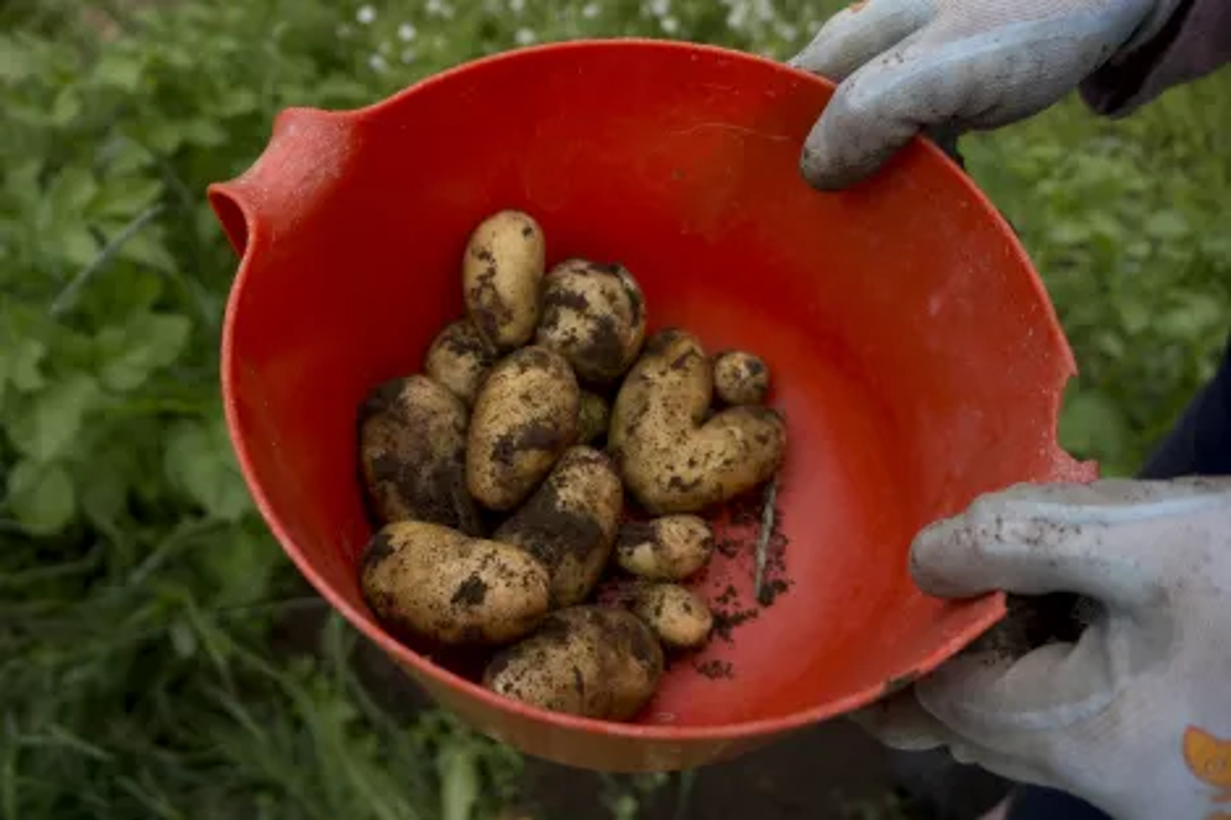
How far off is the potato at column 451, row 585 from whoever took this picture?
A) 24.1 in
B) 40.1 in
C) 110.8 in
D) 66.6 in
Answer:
A) 24.1 in
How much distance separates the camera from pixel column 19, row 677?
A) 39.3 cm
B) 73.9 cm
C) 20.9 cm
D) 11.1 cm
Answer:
B) 73.9 cm
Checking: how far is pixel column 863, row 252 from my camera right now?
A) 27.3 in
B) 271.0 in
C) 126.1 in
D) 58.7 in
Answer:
A) 27.3 in
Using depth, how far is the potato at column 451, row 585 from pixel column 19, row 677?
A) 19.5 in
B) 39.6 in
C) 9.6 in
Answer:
C) 9.6 in
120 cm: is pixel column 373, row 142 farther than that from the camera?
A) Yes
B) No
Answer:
B) No
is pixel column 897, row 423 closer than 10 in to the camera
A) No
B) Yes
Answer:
A) No
